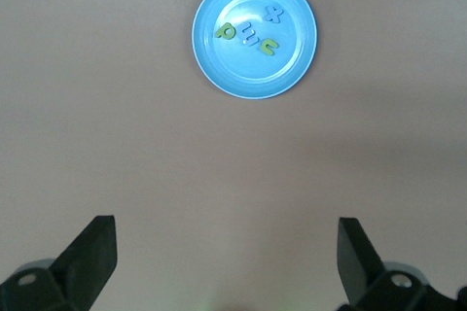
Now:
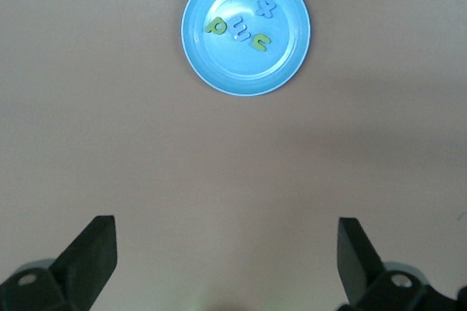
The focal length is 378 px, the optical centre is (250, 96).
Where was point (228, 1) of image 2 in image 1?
[237, 7]
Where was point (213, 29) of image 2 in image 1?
[223, 34]
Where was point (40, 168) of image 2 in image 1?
[54, 169]
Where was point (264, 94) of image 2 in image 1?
[272, 98]
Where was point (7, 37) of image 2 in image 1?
[25, 42]
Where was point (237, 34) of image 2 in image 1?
[246, 39]
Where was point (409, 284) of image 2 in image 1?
on the gripper
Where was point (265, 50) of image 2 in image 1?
[273, 54]
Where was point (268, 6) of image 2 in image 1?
[275, 11]
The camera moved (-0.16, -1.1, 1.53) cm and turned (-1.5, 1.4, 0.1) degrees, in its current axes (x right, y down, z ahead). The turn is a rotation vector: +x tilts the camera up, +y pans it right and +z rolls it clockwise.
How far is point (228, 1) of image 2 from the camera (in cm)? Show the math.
Match in image 1: (237, 7)
Lens distortion: small
Corrected for the turn = (237, 7) rotated by (1.5, -1.4, -0.1) degrees = (227, -4)
Disparity in y = -4 - 1 = -5 px, too small to triangulate
Depth ≈ 58.8 cm
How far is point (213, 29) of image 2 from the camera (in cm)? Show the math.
Match in image 1: (223, 34)
Lens distortion: small
Corrected for the turn = (223, 34) rotated by (1.5, -1.4, -0.1) degrees = (213, 24)
Disparity in y = 24 - 29 = -5 px, too small to triangulate
Depth ≈ 59.5 cm
